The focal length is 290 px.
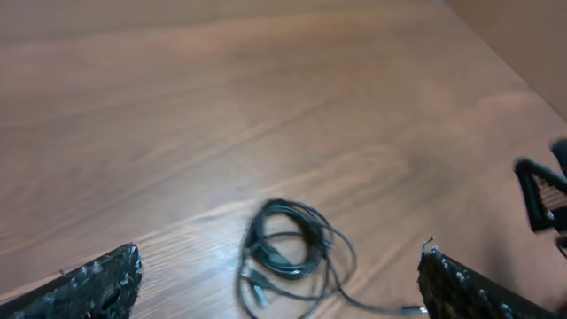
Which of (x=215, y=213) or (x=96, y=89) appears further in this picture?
(x=96, y=89)

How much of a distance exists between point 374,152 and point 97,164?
438 mm

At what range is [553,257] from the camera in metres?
0.513

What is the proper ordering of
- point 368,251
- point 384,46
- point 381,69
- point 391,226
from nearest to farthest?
point 368,251 → point 391,226 → point 381,69 → point 384,46

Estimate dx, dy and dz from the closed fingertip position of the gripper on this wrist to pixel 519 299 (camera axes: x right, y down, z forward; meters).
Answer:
(0.052, -0.003, -0.033)

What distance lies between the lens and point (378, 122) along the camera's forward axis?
1.847ft

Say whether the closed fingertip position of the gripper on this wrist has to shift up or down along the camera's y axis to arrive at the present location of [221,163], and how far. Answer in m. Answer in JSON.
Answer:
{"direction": "up", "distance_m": 0.029}

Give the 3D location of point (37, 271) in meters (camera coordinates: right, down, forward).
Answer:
(-0.274, 0.123, 0.316)

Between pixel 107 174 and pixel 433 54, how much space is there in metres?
0.770

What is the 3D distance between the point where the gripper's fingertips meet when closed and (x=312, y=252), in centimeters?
32.6

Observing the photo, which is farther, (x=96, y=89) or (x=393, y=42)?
(x=393, y=42)

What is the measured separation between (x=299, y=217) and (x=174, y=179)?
0.187m

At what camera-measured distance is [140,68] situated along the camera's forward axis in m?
0.481

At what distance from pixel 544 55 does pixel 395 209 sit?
65.6cm

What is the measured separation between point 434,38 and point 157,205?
0.799 metres

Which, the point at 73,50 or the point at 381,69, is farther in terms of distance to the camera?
the point at 381,69

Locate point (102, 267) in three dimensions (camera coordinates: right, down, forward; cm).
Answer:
(-4.8, 2.8, 7.5)

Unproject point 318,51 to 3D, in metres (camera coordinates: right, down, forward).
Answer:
(0.073, -0.234, 0.620)

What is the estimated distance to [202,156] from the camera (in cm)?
43.3

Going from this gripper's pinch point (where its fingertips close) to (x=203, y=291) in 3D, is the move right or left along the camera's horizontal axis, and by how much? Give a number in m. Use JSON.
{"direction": "left", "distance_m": 0.098}

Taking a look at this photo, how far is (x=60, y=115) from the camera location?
0.407m

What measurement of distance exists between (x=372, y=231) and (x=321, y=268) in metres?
0.106

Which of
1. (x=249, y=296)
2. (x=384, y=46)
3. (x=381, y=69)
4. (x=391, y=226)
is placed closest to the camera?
(x=249, y=296)

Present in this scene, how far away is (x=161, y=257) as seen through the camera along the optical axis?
0.354 metres

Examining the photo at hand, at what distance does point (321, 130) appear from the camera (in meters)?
0.516

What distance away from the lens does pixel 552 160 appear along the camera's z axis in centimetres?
64.9

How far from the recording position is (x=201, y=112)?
47.0cm
